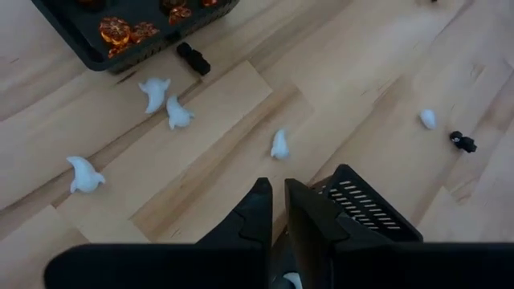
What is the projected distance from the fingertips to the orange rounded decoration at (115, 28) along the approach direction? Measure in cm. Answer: Around 13.9 cm.
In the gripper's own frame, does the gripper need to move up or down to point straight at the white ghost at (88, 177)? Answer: Down.
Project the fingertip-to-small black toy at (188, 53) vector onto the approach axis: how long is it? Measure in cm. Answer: Around 15.0 cm.
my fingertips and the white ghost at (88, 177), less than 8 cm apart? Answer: No.
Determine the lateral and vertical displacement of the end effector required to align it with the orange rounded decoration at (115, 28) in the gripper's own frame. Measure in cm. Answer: Left 13.1 cm, up 7.5 cm.
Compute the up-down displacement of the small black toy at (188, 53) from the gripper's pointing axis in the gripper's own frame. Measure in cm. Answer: Up 5.5 cm.
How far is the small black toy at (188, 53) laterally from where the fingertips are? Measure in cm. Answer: Left 7.4 cm.
